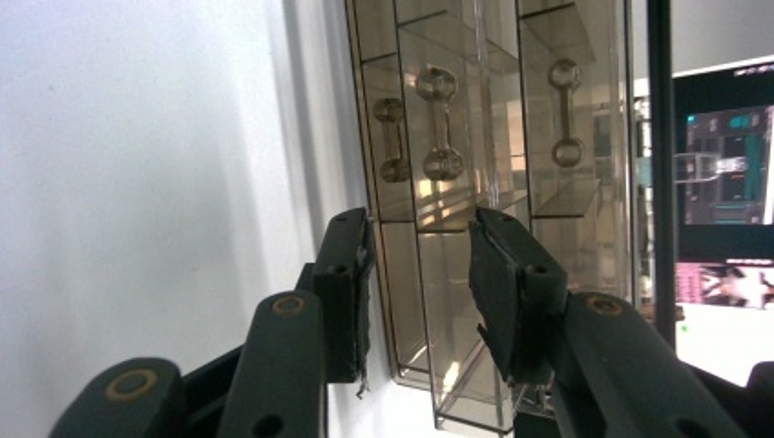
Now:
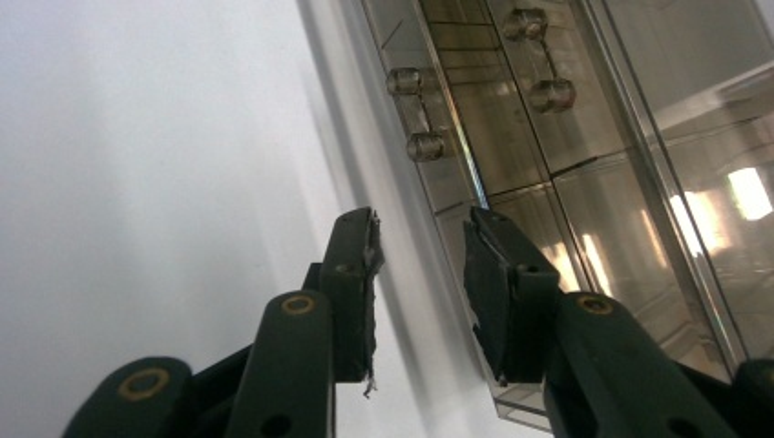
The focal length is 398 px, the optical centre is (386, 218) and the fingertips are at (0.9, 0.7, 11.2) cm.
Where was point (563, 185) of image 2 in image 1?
[540, 228]
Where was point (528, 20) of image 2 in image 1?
[572, 74]
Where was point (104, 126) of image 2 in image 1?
out of view
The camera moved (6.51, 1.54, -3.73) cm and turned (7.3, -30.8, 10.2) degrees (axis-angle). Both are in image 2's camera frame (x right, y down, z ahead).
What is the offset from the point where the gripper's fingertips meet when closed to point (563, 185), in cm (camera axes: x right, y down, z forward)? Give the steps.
Same point in image 1: (540, 228)
Lens distortion: small
Corrected for the turn = (540, 228) rotated by (-7.3, 30.8, -10.2) degrees = (902, 230)
Disparity in x = 902 - 563 = 339 px
Pixels from centre = 902 - 386 = 516 px
Depth = (focal length * move right - pixels from centre * move ahead) / disparity = (398 * 6.51 - 516 * (-3.73)) / 339 = (2590.98 - (-1924.68)) / 339 = 4515.66 / 339 = 13.3 cm
Right of the camera = (x - centre x) * depth / focal length = (563 - 386) * 13.3 / 398 = 5.9 cm
Down from the camera = (y - centre y) * depth / focal length = (185 - 218) * 13.3 / 398 = -1.1 cm
From the fingertips = (right, down, depth) - fingertips = (5.9, -1.1, 13.3) - (0.9, 0.7, 11.2) = (5.0, -1.8, 2.1) cm
Would closing now pinch that exact spot? no
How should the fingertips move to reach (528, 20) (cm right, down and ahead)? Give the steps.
Same point in image 1: (572, 74)
Lens distortion: small
Corrected for the turn = (572, 74) rotated by (-7.3, 30.8, -10.2) degrees = (892, -1)
Disparity in x = 892 - 528 = 364 px
Pixels from centre = 892 - 386 = 506 px
Depth = (focal length * move right - pixels from centre * move ahead) / disparity = (398 * 6.51 - 506 * (-3.73)) / 364 = (2590.98 - (-1887.38)) / 364 = 4478.36 / 364 = 12.3 cm
Right of the camera = (x - centre x) * depth / focal length = (528 - 386) * 12.3 / 398 = 4.4 cm
Down from the camera = (y - centre y) * depth / focal length = (20 - 218) * 12.3 / 398 = -6.1 cm
From the fingertips = (right, down, depth) - fingertips = (4.4, -6.1, 12.3) - (0.9, 0.7, 11.2) = (3.5, -6.8, 1.1) cm
Would closing now pinch that exact spot? no
